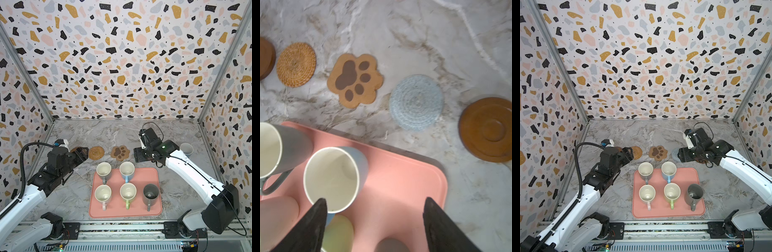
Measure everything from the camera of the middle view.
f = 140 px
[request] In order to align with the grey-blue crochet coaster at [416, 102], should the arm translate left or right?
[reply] Right
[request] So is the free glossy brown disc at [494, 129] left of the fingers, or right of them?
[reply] Right
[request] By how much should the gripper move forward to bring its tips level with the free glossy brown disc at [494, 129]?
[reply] About 15.8 centimeters
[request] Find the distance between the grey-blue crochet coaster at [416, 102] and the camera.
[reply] About 28.2 centimeters
